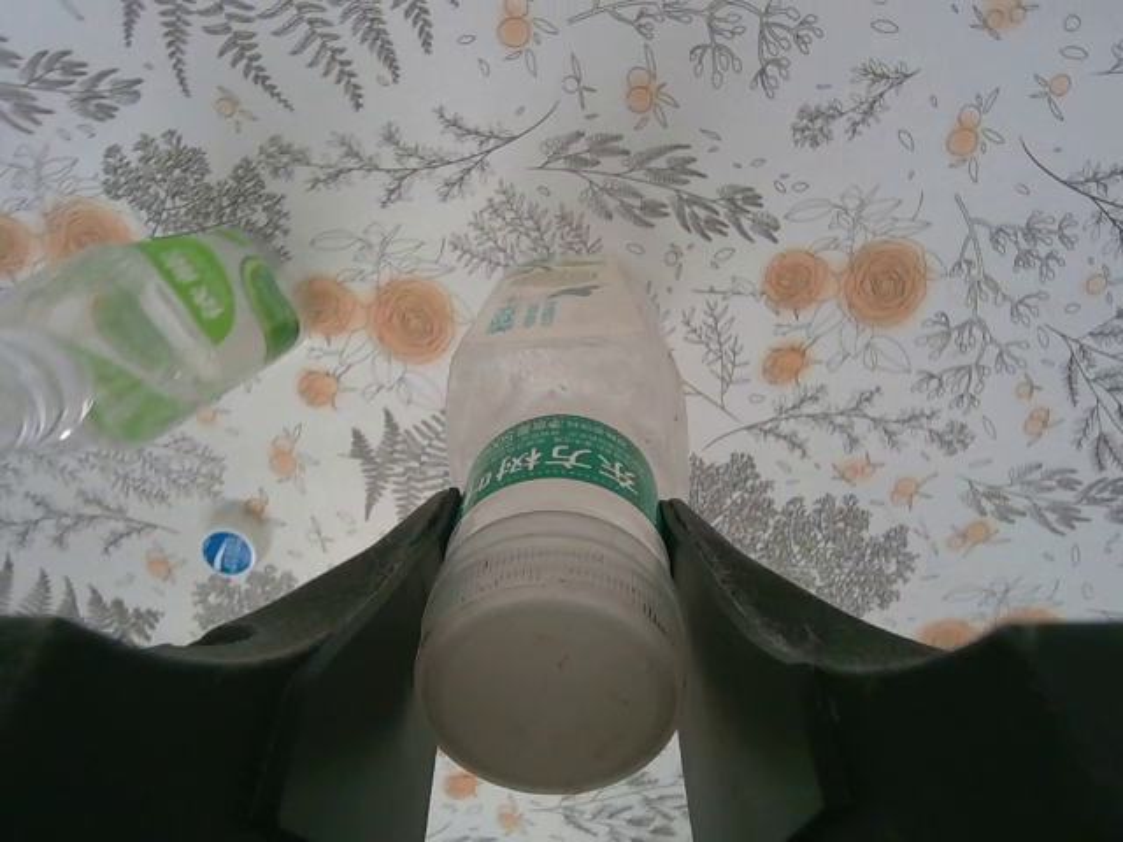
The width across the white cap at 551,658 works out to 1.5 inches.
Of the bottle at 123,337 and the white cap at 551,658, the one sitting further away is the bottle.
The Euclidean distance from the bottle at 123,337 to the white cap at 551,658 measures 6.8 inches.
